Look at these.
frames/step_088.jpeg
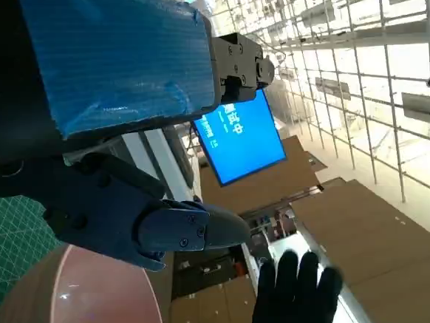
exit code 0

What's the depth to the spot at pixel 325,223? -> approximately 9.7ft
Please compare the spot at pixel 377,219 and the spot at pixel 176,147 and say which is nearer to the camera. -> the spot at pixel 176,147
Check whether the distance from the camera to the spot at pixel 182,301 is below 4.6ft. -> no
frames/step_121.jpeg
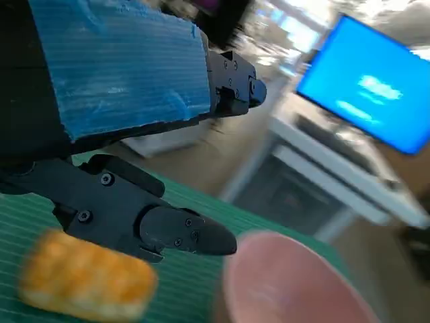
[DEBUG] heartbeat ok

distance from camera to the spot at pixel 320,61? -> approximately 3.3ft
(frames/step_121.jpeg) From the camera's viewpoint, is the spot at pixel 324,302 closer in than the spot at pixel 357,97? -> yes
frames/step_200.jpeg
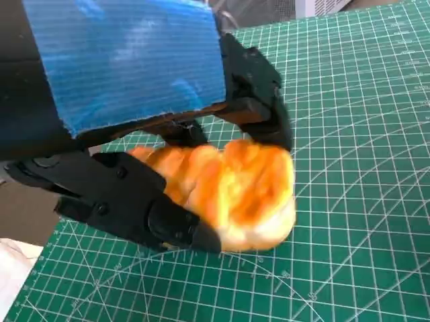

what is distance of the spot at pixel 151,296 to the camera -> approximately 0.5ft
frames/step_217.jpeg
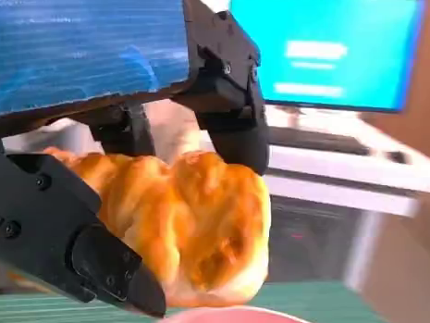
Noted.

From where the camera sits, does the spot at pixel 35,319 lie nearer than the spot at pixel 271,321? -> no
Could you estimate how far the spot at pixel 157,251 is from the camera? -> approximately 0.4ft
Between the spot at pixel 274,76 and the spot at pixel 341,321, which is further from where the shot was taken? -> the spot at pixel 274,76
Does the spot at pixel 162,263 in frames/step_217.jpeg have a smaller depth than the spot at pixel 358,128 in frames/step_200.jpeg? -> yes
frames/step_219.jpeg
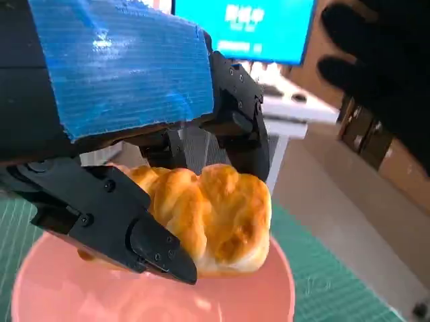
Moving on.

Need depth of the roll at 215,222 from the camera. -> approximately 0.4ft
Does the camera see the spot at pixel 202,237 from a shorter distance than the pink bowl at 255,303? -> yes
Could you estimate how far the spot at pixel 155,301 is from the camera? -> approximately 0.8ft
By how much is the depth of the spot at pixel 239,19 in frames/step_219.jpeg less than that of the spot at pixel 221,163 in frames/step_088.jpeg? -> 0.9ft
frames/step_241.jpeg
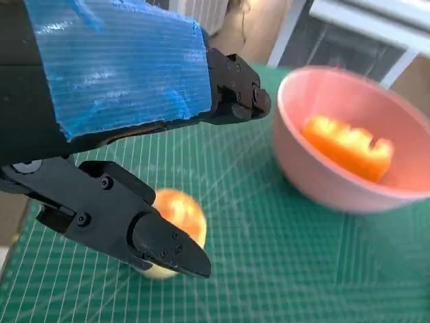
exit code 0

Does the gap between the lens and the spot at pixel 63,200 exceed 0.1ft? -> yes
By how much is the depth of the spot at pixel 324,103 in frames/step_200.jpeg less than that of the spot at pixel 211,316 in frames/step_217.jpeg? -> 0.3ft
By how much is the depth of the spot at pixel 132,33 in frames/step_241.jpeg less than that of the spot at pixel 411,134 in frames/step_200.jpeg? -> 0.3ft
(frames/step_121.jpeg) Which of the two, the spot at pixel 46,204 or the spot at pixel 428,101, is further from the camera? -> the spot at pixel 428,101
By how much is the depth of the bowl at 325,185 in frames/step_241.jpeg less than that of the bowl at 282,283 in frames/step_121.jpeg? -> 0.3ft
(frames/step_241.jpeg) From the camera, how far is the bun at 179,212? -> approximately 0.7ft
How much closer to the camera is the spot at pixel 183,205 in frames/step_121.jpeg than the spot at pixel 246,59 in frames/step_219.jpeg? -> 2.2ft
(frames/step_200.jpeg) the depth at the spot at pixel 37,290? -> approximately 0.6ft
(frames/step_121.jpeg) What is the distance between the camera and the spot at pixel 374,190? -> approximately 3.2ft
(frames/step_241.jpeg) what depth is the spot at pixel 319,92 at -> approximately 1.2ft
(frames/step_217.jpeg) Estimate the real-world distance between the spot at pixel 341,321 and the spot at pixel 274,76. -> approximately 2.4ft
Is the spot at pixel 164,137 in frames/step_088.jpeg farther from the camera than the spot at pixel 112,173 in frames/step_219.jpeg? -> yes
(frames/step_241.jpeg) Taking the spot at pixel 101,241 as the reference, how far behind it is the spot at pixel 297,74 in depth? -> approximately 0.8ft
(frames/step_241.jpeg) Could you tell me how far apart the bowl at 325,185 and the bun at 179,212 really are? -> approximately 0.4ft
